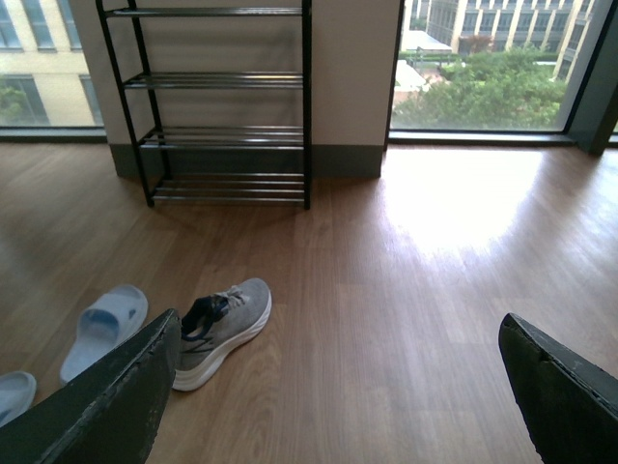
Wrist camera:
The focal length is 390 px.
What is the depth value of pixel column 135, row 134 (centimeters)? 119.8 centimeters.
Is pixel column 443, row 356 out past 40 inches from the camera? No.
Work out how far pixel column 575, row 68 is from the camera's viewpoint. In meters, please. 1.500 meters.
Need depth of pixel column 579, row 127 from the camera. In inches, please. 60.1 inches.
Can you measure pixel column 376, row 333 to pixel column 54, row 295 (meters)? 0.681 meters.
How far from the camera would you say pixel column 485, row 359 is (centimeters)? 69.2 centimeters.
